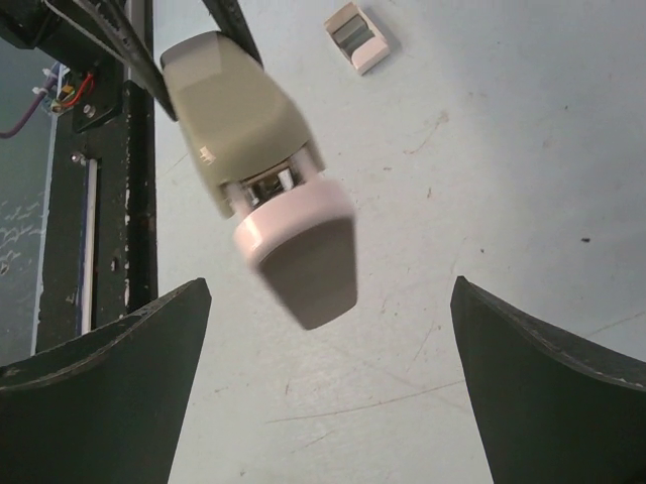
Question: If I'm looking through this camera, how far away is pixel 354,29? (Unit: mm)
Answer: Somewhere near 353 mm.

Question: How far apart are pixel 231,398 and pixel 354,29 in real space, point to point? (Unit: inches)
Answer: Best guess: 11.9 in.

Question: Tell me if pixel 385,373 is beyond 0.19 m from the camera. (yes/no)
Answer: yes

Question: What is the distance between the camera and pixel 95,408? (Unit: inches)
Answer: The depth is 3.1 in.

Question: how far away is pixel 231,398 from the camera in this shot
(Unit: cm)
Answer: Somewhere near 31.5 cm.

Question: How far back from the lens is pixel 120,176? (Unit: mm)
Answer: Its depth is about 447 mm.

